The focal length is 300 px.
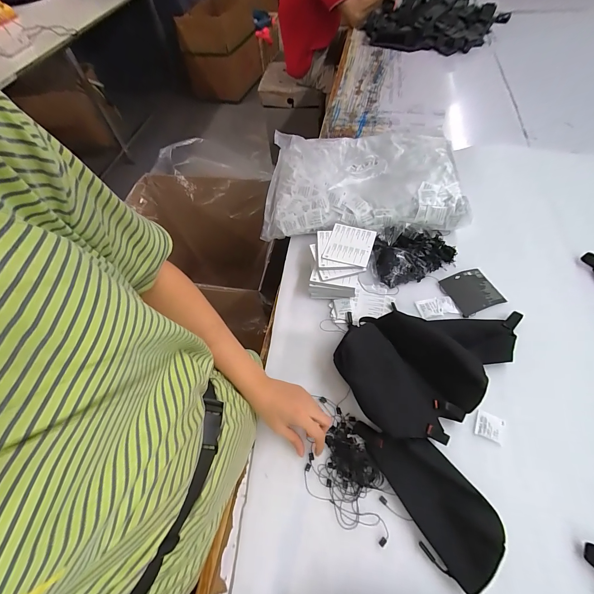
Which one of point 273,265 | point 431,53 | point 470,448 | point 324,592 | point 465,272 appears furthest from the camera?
point 431,53

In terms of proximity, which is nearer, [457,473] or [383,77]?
[457,473]

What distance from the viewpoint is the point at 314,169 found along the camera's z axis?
2.418 feet

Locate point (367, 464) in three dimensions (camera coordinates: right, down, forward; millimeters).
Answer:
(105, 249, 455)

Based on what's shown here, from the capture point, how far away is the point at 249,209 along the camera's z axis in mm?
1184

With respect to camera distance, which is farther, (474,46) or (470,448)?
(474,46)

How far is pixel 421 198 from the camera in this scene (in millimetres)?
676

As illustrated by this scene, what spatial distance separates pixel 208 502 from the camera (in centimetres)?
33.0

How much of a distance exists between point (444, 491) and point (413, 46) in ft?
6.055

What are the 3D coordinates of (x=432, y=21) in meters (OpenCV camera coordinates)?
(0.664, -1.357, 1.474)

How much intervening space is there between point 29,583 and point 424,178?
835 millimetres

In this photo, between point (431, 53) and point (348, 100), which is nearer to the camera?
point (348, 100)

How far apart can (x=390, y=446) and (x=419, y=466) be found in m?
0.045

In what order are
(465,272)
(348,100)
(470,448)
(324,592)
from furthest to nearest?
1. (348,100)
2. (465,272)
3. (470,448)
4. (324,592)

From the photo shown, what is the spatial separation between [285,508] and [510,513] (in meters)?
0.314

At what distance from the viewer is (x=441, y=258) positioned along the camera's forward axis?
0.649 m

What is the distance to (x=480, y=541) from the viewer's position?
388 mm

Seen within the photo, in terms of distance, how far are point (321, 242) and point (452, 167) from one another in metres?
0.399

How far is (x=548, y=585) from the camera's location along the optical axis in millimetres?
386

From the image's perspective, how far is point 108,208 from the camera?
0.266 m

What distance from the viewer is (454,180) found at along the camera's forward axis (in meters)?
0.705

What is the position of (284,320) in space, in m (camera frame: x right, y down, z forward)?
(-0.025, 0.046, 0.601)

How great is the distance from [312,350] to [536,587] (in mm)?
419
